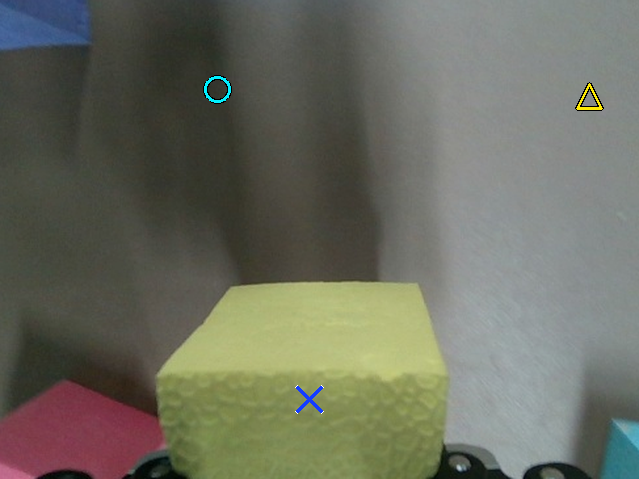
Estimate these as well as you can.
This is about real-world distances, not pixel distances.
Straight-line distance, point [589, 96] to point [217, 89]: 155 millimetres.
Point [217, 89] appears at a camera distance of 220 millimetres.
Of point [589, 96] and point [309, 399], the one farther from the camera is point [589, 96].
